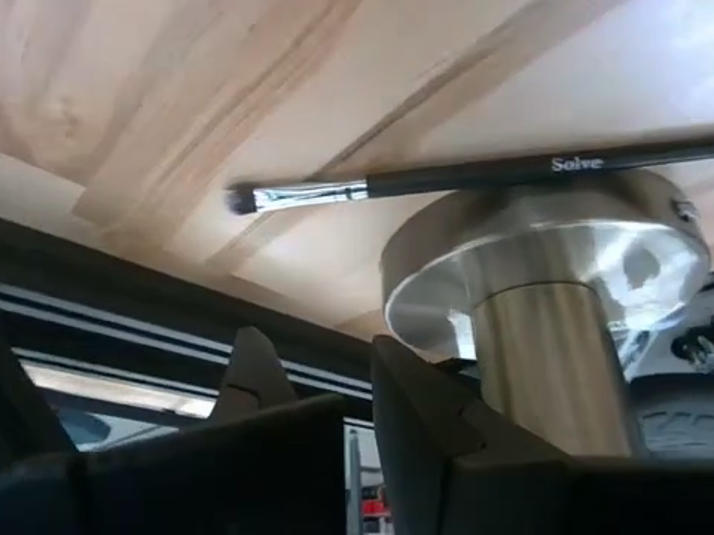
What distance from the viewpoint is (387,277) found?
6.19 inches

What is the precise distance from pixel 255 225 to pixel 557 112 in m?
0.086

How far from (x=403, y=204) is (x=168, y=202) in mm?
66

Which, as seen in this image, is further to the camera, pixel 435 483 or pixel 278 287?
pixel 278 287

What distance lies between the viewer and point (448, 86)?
10.3cm

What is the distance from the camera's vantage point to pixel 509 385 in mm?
141

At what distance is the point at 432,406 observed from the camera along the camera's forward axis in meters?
0.075

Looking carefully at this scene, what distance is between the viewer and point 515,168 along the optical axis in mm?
123

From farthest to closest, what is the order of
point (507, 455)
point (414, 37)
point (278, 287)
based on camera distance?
point (278, 287), point (414, 37), point (507, 455)

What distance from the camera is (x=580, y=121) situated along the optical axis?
11.2 cm

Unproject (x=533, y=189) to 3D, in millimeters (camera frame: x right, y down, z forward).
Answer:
(46, -20, 127)

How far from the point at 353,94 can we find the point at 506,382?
0.092 meters

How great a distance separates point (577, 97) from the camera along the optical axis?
0.349 ft

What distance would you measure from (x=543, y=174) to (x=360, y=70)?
0.056 m

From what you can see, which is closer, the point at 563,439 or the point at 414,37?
the point at 414,37

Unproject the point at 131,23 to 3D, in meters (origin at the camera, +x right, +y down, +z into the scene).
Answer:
(-0.041, -0.045, 0.086)

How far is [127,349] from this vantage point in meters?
0.189
